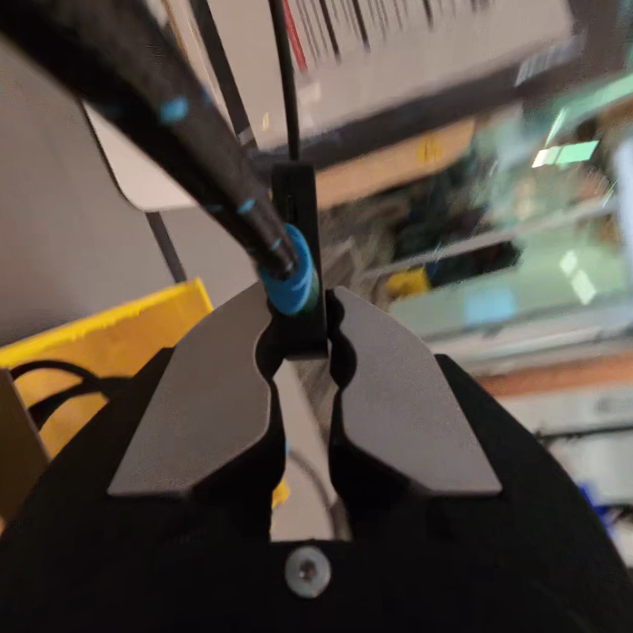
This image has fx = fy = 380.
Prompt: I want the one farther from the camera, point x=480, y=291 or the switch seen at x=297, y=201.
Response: Point x=480, y=291.

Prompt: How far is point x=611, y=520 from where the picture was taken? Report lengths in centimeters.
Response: About 180 centimeters.

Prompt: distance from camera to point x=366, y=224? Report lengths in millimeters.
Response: About 4097 millimeters.

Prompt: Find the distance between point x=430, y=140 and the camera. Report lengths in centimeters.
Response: About 34 centimeters.

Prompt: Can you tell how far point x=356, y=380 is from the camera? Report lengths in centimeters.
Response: About 9 centimeters.

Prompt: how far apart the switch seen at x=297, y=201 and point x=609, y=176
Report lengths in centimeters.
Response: About 437 centimeters.

